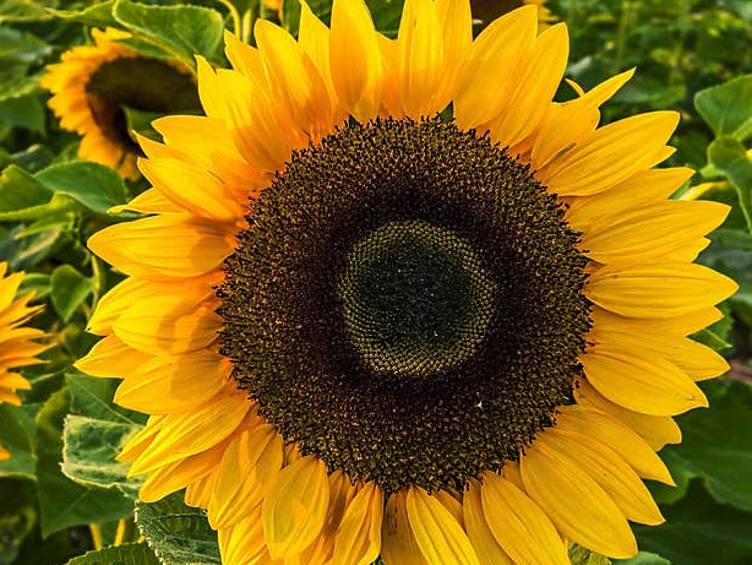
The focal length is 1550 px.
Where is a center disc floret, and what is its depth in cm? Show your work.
Position in the image: (406, 305)
Edge pixels: (295, 155), (519, 452)
Size in pixels = √((519 - 295)² + (452 - 155)²) = 372 px
Actual size ≈ 10.9 cm
Depth = focal length × actual size / size in pixels = 1550 × 10.9 / 372 = 45.4 cm
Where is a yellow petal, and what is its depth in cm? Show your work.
Position in the image: (658, 289)
Edge pixels: (584, 291), (736, 287)
Size in pixels = √((736 - 584)² + (291 - 287)²) = 152 px
Actual size ≈ 4.3 cm
Depth = focal length × actual size / size in pixels = 1550 × 4.3 / 152 = 43.8 cm
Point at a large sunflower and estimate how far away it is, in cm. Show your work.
Position in the image: (408, 307)
Edge pixels: (202, 66), (633, 552)
Size in pixels = √((633 - 202)² + (552 - 66)²) = 650 px
Actual size ≈ 18.7 cm
Depth = focal length × actual size / size in pixels = 1550 × 18.7 / 650 = 44.6 cm
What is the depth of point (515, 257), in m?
0.45
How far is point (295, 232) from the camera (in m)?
0.45
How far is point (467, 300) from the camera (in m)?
0.46
